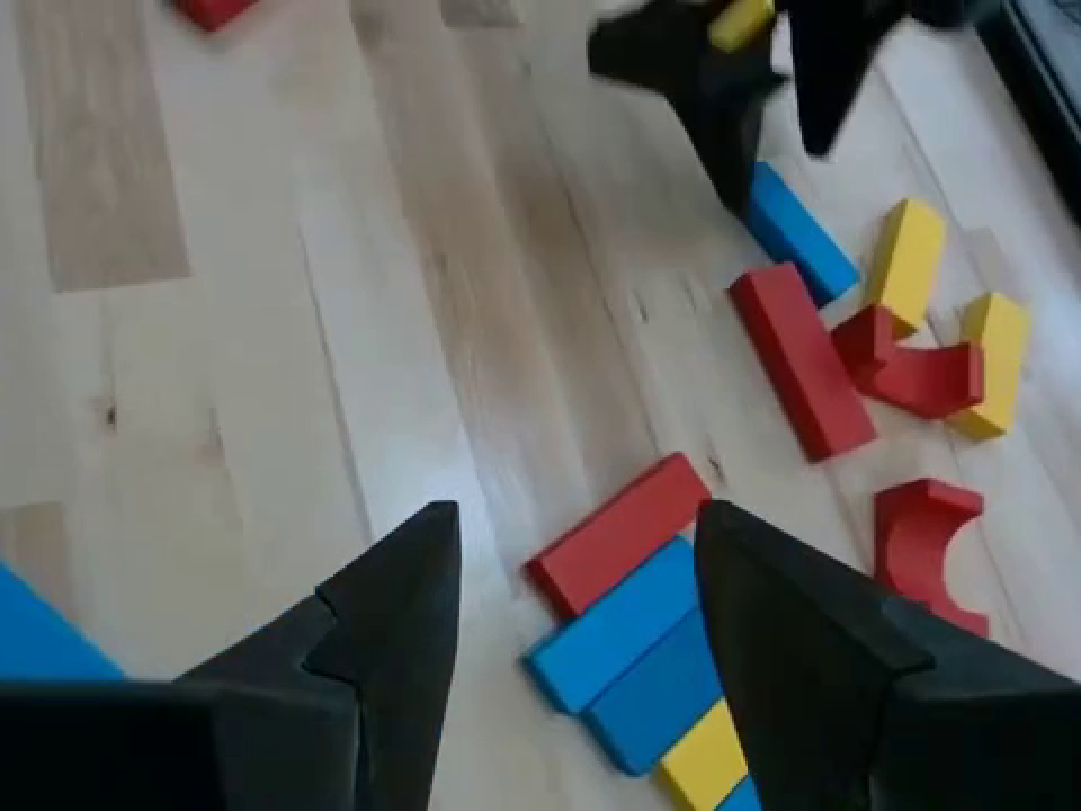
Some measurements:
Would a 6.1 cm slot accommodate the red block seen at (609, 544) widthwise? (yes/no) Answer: Yes
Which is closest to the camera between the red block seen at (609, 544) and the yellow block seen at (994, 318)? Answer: red block
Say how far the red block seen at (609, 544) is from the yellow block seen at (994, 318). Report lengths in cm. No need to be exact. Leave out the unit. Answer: 25
